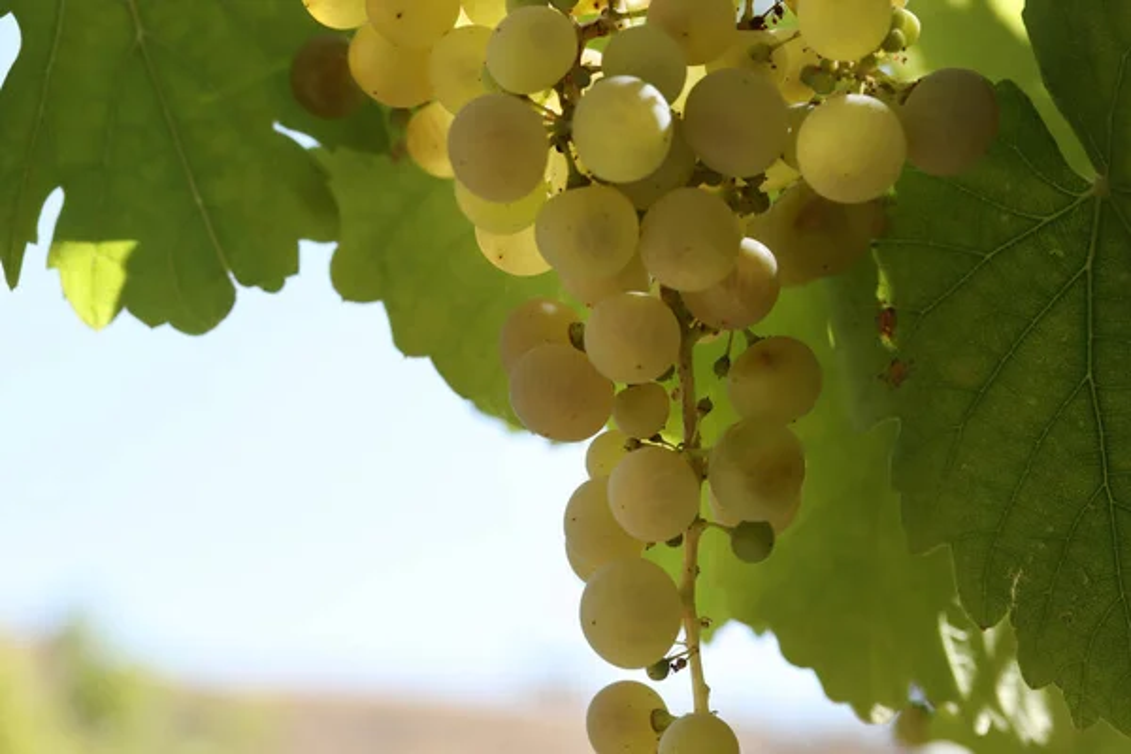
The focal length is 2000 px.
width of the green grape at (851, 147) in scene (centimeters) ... 1.5
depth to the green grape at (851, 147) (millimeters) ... 273
